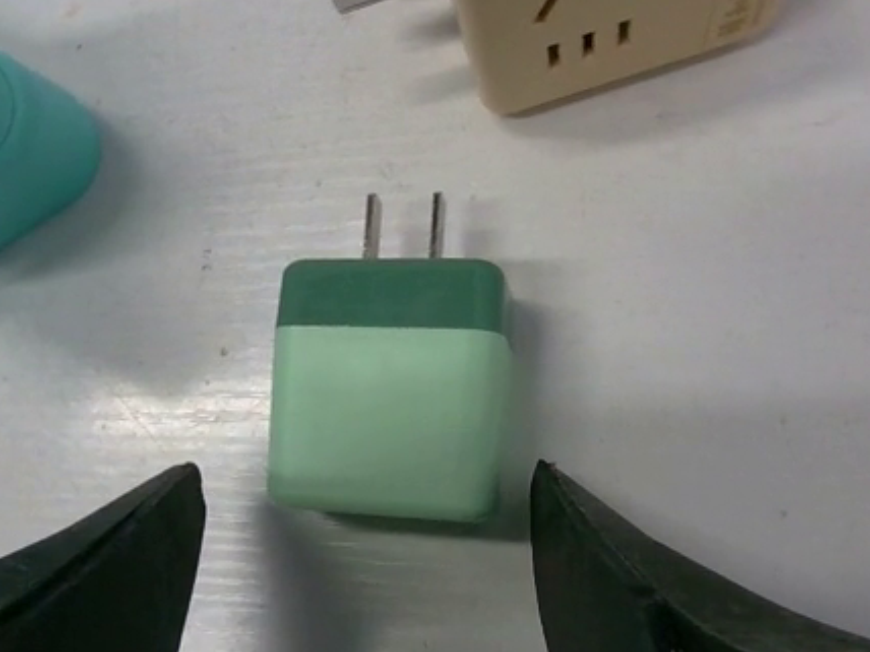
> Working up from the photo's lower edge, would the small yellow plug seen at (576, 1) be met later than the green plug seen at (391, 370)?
yes
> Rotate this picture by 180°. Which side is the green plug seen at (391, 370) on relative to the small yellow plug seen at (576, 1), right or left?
right
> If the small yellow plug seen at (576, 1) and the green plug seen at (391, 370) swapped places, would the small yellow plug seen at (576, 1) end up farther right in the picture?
no
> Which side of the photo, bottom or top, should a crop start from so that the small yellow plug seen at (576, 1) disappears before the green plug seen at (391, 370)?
top
